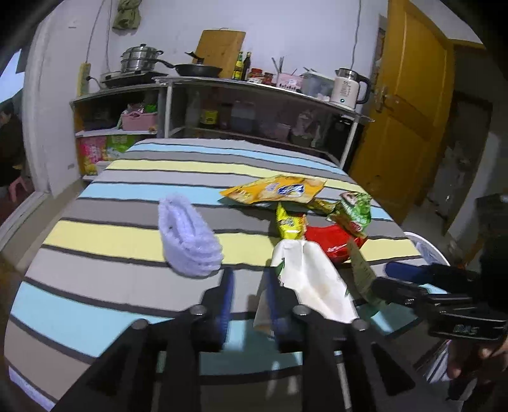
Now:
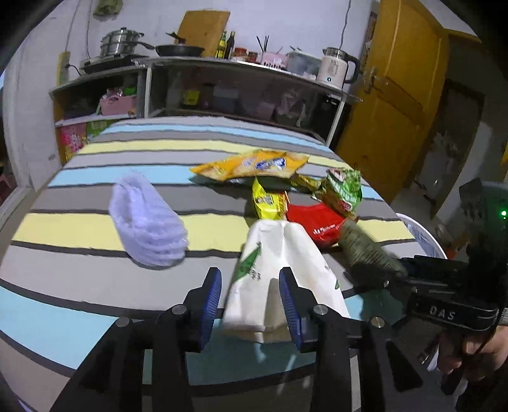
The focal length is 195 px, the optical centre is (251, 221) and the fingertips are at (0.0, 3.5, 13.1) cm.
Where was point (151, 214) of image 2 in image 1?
[195, 231]
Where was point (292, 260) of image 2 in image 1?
[310, 274]
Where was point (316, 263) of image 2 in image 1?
[330, 276]
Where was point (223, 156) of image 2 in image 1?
[248, 180]
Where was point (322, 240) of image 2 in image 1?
[336, 257]
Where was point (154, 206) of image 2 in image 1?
[197, 225]
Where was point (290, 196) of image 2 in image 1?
[308, 218]
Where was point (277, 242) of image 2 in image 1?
[297, 258]
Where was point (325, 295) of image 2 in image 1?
[337, 303]
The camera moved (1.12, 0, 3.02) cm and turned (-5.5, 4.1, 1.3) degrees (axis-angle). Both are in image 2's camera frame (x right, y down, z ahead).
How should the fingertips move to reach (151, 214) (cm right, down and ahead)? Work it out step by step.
Same point in image 1: (195, 231)
Lens distortion: too large to triangulate
Estimated depth ≈ 11.1 cm
Right of the camera ≈ -6.3 cm
Down from the camera ≈ -0.4 cm
Offset = (right, down, depth) − fingertips = (-6.3, -0.4, 11.1) − (0.0, 3.5, 13.1) = (-6.3, -3.9, -2.0) cm
Would the fingertips close on that exact spot? no
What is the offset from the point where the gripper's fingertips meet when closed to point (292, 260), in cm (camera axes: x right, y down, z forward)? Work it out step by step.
Same point in image 1: (310, 274)
Lens distortion: small
Corrected for the turn = (310, 274) rotated by (5.5, -4.1, -1.3) degrees = (295, 252)
Disparity in y = 252 − 260 = -8 px, too small to triangulate
Estimated depth ≈ 13.6 cm
Right of the camera = (x − centre x) × depth ÷ focal length = (292 − 251) × 13.6 ÷ 195 = 2.9 cm
Down from the camera = (y − centre y) × depth ÷ focal length = (260 − 221) × 13.6 ÷ 195 = 2.7 cm
Offset = (right, down, depth) − fingertips = (2.9, 2.7, 13.6) − (0.0, 3.5, 13.1) = (2.9, -0.8, 0.5) cm
Would the fingertips close on that exact spot? maybe
